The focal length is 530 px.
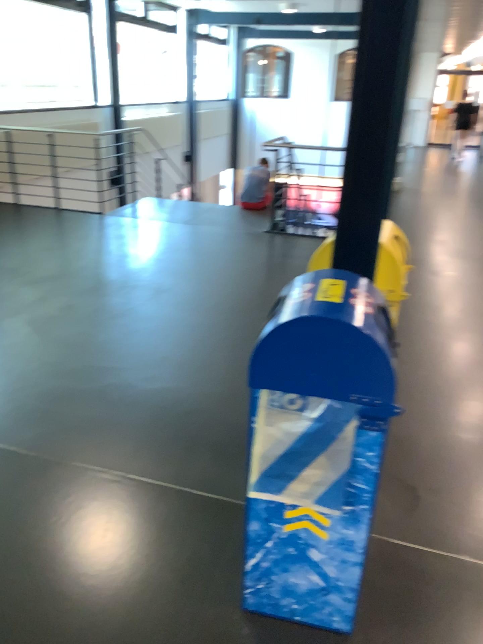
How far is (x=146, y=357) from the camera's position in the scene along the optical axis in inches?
131

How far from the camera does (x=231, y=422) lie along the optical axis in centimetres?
274

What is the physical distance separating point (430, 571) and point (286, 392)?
1.05 m

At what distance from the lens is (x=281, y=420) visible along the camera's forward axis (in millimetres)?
1418

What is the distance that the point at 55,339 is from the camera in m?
3.50

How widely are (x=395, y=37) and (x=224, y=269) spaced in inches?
134

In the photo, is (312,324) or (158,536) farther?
(158,536)

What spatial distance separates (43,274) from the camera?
15.4 ft

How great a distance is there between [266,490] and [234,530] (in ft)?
2.13

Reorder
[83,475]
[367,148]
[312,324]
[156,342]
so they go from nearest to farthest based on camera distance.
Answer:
[312,324]
[367,148]
[83,475]
[156,342]

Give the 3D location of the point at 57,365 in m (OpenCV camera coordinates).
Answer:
(-1.10, 0.30, 3.19)

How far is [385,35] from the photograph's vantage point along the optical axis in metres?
1.56

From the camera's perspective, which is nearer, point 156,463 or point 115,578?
point 115,578

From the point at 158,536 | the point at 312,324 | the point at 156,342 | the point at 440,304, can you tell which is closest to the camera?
the point at 312,324

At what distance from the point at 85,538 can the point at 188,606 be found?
1.61 feet

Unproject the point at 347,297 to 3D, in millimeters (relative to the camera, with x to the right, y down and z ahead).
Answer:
(285, -48, 1422)

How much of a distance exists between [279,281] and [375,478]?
121 inches

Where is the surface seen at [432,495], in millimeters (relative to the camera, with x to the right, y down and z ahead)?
(821, 772, 2271)

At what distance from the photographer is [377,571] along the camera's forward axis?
6.25ft

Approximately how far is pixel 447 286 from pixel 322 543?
361 centimetres

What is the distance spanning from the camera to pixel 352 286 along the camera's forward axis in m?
1.50

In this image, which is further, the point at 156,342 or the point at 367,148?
the point at 156,342

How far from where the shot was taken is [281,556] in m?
1.62
